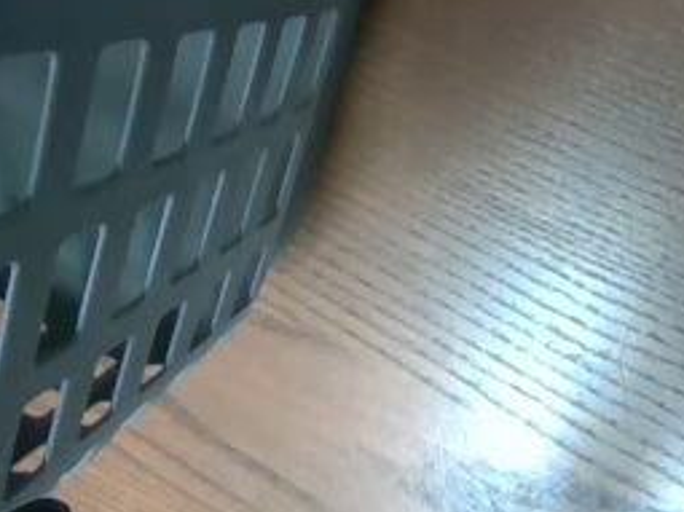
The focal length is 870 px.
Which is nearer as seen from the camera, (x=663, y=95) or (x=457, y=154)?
(x=663, y=95)

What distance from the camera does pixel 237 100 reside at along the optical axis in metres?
0.208

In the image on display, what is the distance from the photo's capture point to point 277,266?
32.6 centimetres

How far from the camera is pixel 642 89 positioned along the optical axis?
0.252m

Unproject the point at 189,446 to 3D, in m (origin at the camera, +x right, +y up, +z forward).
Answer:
(-0.060, -0.077, 0.367)

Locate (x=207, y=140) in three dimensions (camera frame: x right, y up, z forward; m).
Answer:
(-0.028, 0.025, 0.197)

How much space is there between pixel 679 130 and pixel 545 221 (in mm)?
52

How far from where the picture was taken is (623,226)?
265 mm

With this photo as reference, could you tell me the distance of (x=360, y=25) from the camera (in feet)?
0.942

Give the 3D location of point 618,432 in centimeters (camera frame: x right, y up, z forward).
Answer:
(9.3, -6.0, 28.5)

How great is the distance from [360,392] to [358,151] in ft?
0.294

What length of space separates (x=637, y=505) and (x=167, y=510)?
197mm

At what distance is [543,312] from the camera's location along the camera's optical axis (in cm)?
28.5

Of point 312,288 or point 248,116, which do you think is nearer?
point 248,116

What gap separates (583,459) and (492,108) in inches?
4.89

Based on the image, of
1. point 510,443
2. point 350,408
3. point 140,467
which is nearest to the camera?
point 510,443

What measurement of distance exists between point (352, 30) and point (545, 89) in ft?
0.207

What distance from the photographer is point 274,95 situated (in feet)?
0.737

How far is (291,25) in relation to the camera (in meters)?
0.214

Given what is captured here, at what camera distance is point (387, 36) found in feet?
0.931

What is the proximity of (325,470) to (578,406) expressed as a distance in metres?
0.105

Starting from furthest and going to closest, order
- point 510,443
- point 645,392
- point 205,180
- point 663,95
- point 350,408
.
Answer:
point 350,408 → point 510,443 → point 645,392 → point 663,95 → point 205,180

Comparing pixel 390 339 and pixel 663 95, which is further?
pixel 390 339
